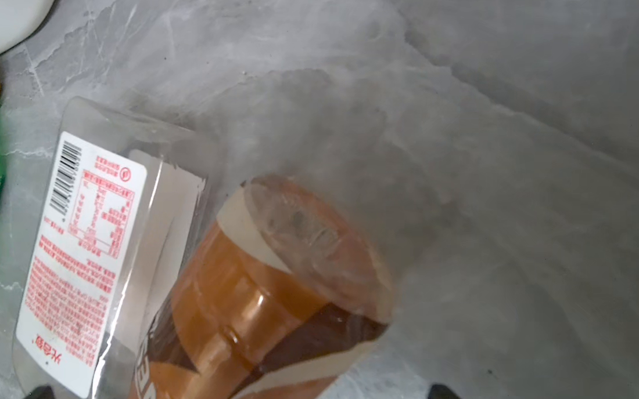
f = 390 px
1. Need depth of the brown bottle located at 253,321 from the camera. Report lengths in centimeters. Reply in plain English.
From where the picture was taken, the brown bottle located at 253,321 is about 9.8 centimeters away.
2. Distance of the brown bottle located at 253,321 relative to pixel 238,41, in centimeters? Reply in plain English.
A string stretched from pixel 238,41 to the brown bottle located at 253,321 would measure 12.6 centimeters.
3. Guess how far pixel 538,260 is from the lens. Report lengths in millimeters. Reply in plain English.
Seen from the camera, pixel 538,260 lies at a depth of 143 millimeters.
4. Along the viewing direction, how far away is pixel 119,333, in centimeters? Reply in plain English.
The distance from the camera to pixel 119,333 is 14.4 centimeters.
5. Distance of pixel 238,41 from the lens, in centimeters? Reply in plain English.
The estimated depth of pixel 238,41 from the camera is 17.5 centimeters.
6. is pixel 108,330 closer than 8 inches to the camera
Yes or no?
Yes
